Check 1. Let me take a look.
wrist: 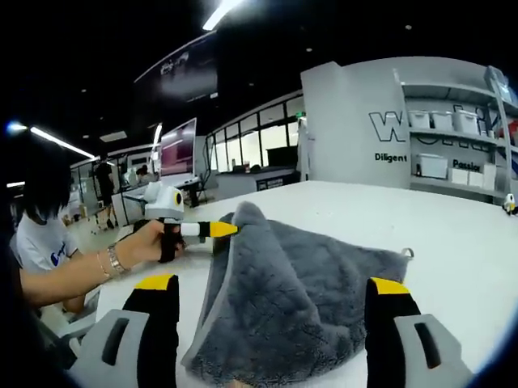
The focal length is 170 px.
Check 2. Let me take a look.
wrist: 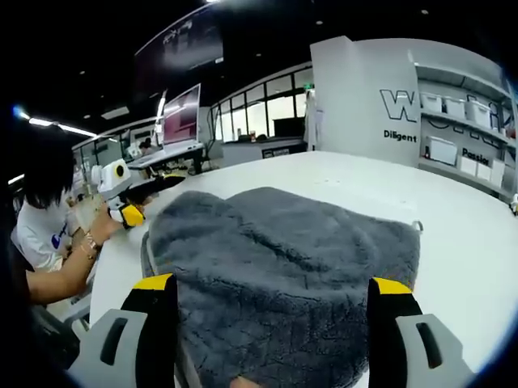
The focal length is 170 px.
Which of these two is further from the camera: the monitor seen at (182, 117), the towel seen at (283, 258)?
the monitor

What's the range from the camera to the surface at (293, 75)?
3.22 meters

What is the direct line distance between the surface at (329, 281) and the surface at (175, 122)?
0.80 meters

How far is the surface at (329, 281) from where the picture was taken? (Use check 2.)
0.14 meters

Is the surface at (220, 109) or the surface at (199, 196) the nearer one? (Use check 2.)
the surface at (199, 196)

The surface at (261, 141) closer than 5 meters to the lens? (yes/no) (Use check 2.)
yes

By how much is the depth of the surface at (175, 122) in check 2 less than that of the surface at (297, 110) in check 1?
2.96 meters

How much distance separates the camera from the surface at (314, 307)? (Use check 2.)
0.11 meters

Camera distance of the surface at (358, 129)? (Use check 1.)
2.24 meters

